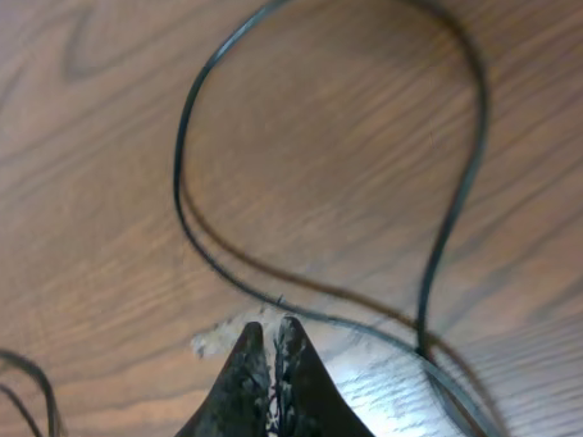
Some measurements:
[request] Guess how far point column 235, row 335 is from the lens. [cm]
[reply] 26 cm.
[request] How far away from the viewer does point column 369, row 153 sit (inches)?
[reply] 9 in.
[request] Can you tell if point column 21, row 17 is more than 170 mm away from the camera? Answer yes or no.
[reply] Yes.
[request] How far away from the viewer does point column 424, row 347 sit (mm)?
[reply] 221 mm.
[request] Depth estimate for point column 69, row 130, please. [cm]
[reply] 29 cm.
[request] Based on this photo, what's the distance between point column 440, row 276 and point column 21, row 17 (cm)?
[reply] 34 cm.
